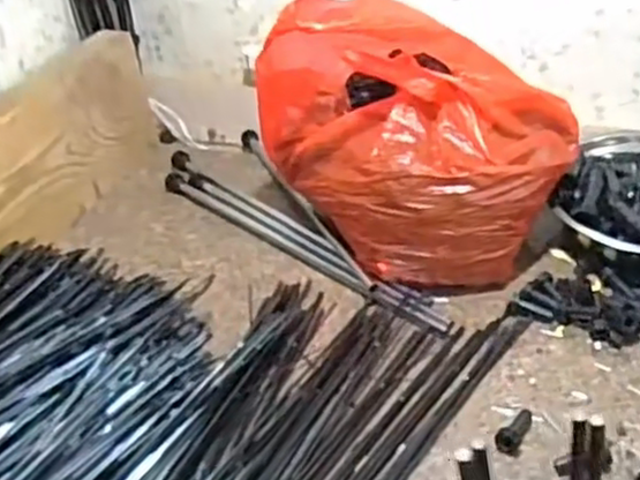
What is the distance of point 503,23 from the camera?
801 millimetres

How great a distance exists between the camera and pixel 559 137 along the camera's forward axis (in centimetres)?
67.2

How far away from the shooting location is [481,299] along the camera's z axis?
0.684 metres

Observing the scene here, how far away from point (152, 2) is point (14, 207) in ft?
0.983

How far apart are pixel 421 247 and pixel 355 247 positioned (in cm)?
7.1

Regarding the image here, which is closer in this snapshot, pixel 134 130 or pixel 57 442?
pixel 57 442

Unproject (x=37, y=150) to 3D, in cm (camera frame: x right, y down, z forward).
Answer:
(-25.4, -8.1, 78.0)

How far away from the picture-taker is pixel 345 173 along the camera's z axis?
0.684m

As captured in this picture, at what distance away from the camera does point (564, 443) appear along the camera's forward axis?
21.29 inches

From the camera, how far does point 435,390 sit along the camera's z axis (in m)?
0.593

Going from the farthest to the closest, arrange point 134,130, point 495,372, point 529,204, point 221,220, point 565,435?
point 134,130 → point 221,220 → point 529,204 → point 495,372 → point 565,435

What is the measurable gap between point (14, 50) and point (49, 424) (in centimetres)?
41.8

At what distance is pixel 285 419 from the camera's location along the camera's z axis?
1.917 feet

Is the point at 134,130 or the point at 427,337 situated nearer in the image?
the point at 427,337

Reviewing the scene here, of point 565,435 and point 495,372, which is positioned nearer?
point 565,435

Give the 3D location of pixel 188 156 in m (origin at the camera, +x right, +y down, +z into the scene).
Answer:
(-0.141, -0.091, 0.908)

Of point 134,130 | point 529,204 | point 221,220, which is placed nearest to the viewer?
point 529,204

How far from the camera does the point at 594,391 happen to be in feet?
1.891

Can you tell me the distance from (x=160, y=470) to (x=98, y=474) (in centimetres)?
4.0

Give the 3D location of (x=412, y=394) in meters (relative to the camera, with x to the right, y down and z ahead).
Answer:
(0.071, 0.117, 0.594)

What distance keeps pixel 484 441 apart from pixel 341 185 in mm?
253

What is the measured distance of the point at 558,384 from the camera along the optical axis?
58.7cm

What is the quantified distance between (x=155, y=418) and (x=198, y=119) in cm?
49.2
